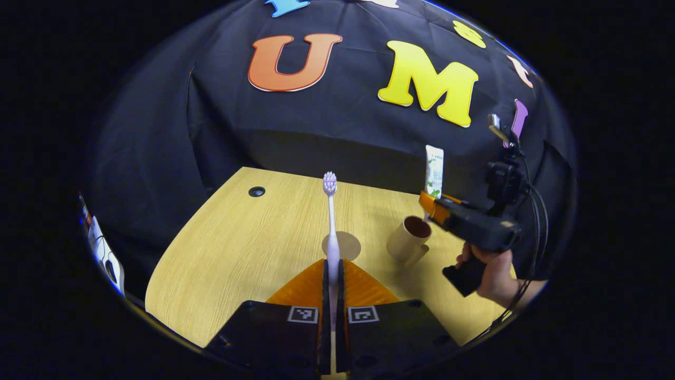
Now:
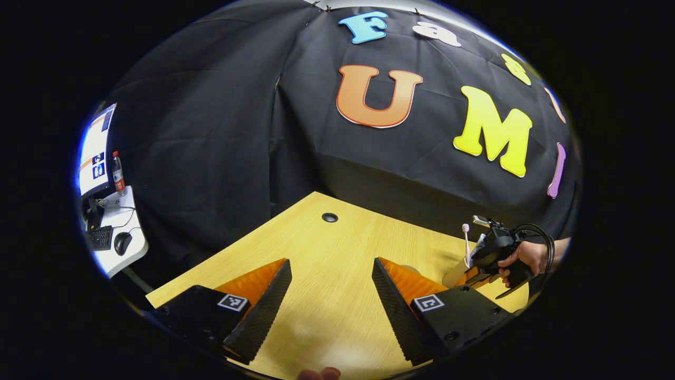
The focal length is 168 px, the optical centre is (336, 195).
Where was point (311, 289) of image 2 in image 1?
[244, 273]
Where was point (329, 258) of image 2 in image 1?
[257, 236]
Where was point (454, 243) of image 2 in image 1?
[397, 198]
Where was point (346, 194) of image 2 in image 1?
[272, 163]
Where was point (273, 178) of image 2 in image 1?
[201, 164]
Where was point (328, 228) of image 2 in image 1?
[256, 203]
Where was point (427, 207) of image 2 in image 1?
[359, 165]
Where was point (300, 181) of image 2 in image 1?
[228, 160]
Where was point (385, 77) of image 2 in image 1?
[299, 42]
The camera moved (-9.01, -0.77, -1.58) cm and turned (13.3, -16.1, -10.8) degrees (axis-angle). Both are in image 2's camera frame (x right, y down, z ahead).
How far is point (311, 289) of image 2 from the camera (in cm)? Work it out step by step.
In image 1: (244, 273)
Lens distortion: too large to triangulate
Depth ~ 28.2 cm
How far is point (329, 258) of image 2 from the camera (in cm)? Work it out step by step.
In image 1: (257, 236)
Lens distortion: too large to triangulate
Depth ~ 37.3 cm
